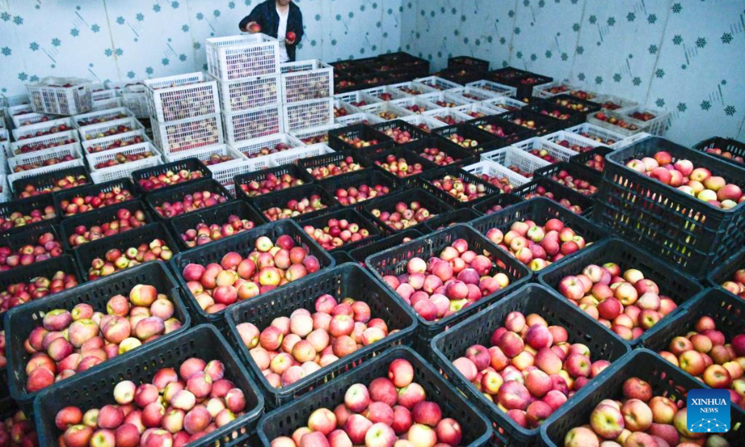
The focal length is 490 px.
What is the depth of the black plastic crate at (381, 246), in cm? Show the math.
Endpoints: (350, 260), (420, 231)
Real span ≈ 40.0 cm
Apparent span = √((420 − 350)² + (260 − 231)²) = 76 px
Depth = focal length × real span ÷ apparent span = 490 × 40.0 ÷ 76 = 257.9 cm
